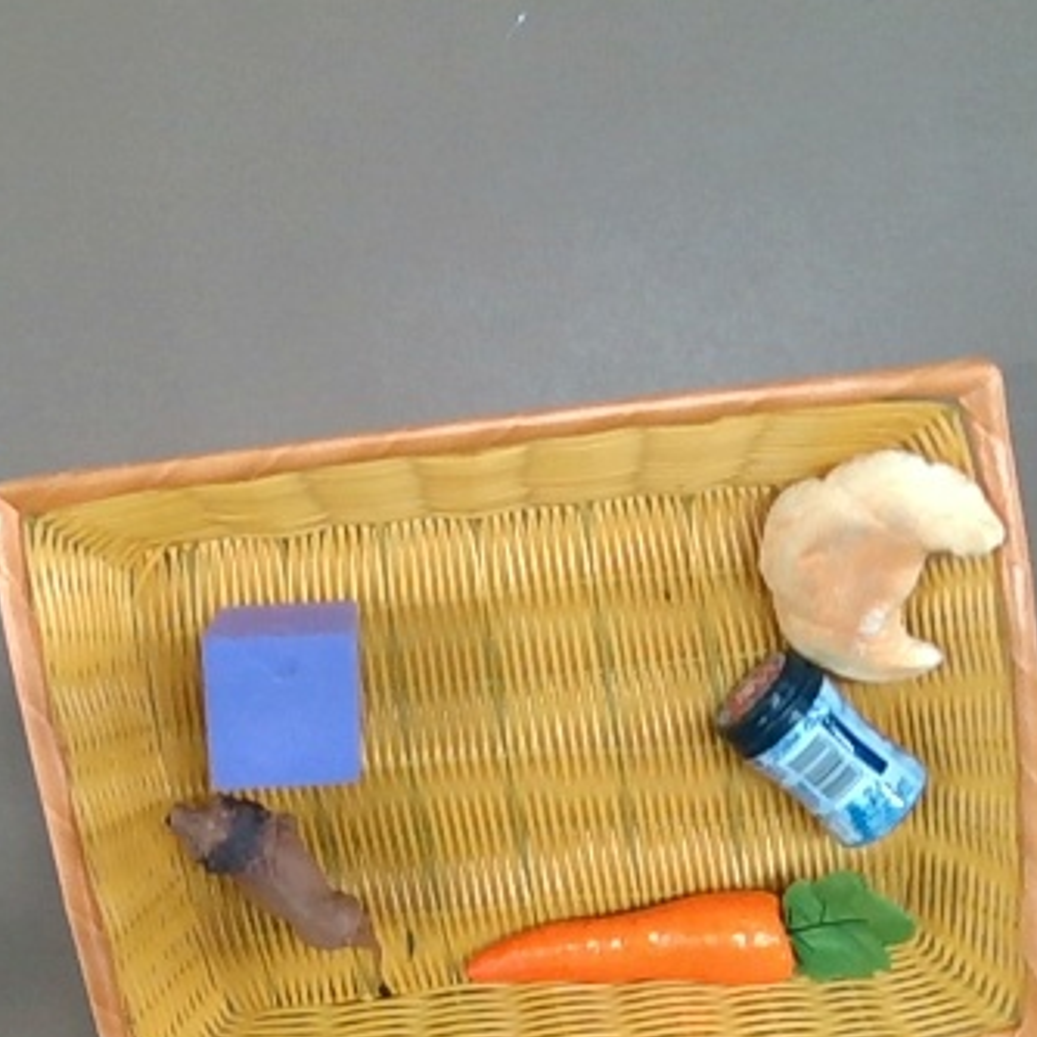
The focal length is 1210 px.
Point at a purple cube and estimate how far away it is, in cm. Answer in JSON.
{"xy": [284, 697], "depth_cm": 47.2}
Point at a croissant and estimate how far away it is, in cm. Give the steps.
Pixel: (877, 547)
Endpoints: (815, 661), (922, 458)
Apparent span = √((922 - 815)² + (661 - 458)²) = 229 px
Actual span ≈ 9.0 cm
Distance from the camera = focal length · actual span / apparent span = 1210 · 9.0 / 229 = 47.6 cm
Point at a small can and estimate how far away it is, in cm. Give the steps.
Pixel: (830, 743)
Endpoints: (745, 679), (899, 823)
Apparent span = √((899 - 745)² + (823 - 679)²) = 211 px
Actual span ≈ 8.5 cm
Distance from the camera = focal length · actual span / apparent span = 1210 · 8.5 / 211 = 48.7 cm
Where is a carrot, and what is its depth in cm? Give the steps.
Pixel: (644, 942)
Endpoints: (501, 939), (790, 939)
Apparent span = 790 - 501 = 289 px
Actual span ≈ 12.6 cm
Distance from the camera = focal length · actual span / apparent span = 1210 · 12.6 / 289 = 52.8 cm
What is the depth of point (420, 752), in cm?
53.3
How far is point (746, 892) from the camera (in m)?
0.53
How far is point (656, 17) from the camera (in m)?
0.49
